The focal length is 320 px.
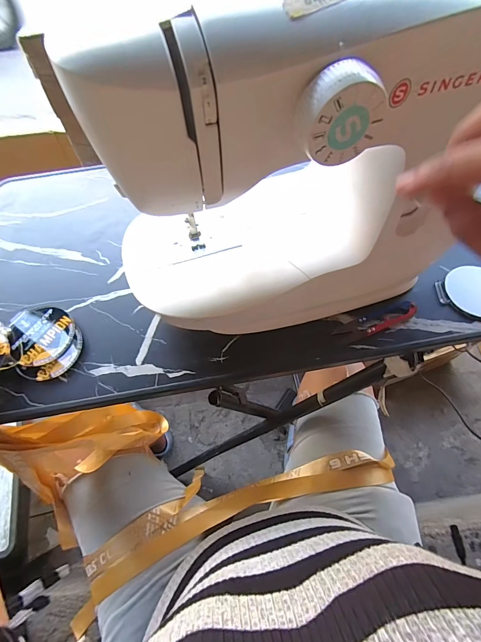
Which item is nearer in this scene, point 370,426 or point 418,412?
point 370,426

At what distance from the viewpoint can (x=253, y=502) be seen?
51.6 centimetres

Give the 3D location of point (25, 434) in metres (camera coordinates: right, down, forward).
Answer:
(-0.277, 0.146, 0.412)

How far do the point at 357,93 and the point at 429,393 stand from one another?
1.085 m

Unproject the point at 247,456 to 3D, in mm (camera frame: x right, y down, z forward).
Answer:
(21, 408, 962)

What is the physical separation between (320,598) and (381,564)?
0.149 ft

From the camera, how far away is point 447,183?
0.452 ft

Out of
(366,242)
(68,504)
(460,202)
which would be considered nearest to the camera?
(460,202)

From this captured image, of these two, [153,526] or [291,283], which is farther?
[153,526]

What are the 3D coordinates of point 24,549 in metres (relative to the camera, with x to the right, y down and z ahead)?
(-0.368, 0.388, 0.544)

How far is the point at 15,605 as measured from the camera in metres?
0.325

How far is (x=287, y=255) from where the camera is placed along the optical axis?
1.049 feet

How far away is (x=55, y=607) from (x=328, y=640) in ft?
1.895

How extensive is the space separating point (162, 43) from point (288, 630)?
336 millimetres

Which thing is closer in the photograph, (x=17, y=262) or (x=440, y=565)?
(x=440, y=565)

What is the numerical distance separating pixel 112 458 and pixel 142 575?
160mm

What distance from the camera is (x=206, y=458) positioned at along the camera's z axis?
2.714 ft

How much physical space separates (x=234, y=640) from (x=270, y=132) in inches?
11.77

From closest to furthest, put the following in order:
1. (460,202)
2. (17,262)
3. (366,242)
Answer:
(460,202), (366,242), (17,262)

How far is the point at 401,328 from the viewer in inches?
14.58

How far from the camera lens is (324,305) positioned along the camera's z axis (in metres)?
0.377

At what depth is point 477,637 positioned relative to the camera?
0.159 m

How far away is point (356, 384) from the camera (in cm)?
45.4
